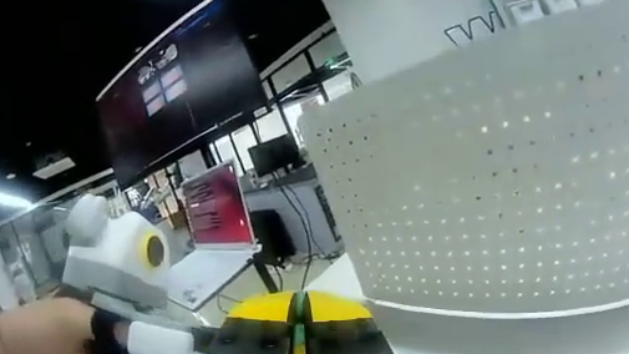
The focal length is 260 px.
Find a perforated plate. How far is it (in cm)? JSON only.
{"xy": [500, 178], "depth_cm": 22.6}
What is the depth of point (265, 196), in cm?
280.9
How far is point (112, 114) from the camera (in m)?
0.702
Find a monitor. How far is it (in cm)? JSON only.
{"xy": [278, 153], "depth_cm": 308.9}
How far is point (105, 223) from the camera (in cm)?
14.6
